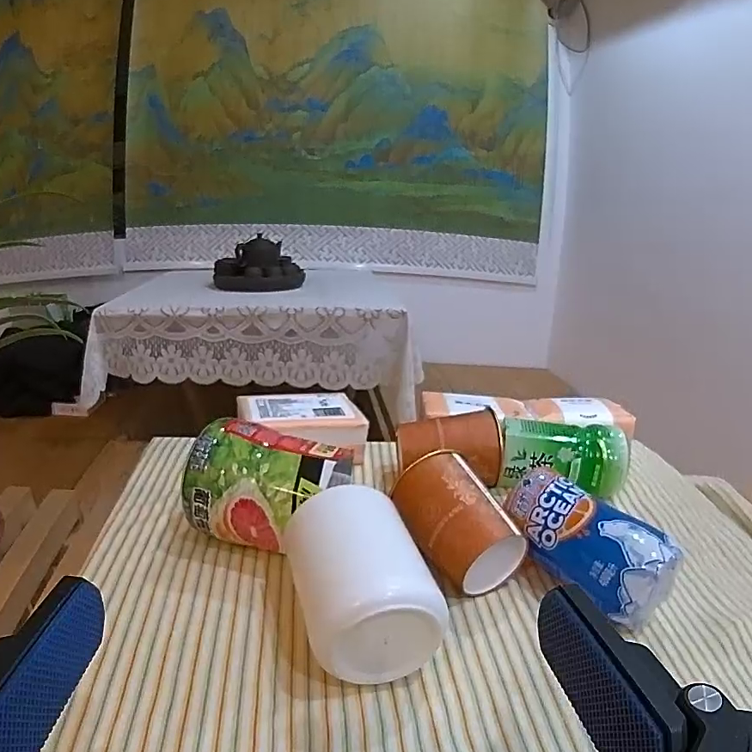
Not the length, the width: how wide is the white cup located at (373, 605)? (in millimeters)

Somewhere near 68 millimetres.

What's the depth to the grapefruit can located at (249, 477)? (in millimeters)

About 332 millimetres.

